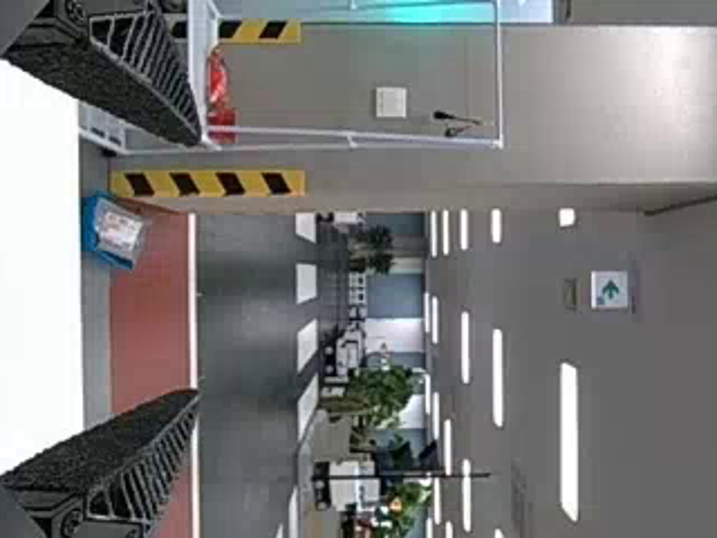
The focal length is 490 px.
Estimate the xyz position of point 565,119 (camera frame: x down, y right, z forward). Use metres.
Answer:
(-0.622, 0.865, 1.959)

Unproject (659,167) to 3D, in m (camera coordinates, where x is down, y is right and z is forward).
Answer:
(-0.427, 1.262, 1.934)

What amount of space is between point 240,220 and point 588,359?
2961 millimetres

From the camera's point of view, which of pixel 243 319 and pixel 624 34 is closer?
pixel 624 34

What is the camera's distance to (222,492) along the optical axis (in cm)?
351.7

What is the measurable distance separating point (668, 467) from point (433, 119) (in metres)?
2.286

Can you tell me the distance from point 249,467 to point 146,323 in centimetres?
229.8

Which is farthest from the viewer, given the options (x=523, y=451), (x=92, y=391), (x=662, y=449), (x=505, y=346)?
(x=505, y=346)

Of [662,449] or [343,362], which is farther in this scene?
[343,362]

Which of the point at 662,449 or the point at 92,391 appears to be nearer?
the point at 92,391

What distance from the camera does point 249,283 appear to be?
428.4cm

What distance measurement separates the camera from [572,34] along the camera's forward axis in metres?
1.971

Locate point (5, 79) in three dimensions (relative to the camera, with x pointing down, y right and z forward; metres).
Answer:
(-0.155, -0.287, 0.413)

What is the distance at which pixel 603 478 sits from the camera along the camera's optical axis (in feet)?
10.911

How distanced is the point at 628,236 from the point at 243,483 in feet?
11.307

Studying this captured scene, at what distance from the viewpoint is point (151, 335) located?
2460 mm

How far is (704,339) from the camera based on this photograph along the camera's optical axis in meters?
2.248

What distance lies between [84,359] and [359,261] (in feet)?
30.747

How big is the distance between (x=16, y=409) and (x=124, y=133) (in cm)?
187.0

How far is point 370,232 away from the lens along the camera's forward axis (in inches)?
440.08

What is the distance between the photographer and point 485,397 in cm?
697.8

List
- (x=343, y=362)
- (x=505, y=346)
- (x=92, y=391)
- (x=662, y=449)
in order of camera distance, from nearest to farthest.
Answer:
(x=92, y=391)
(x=662, y=449)
(x=505, y=346)
(x=343, y=362)

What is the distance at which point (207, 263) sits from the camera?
327.1cm
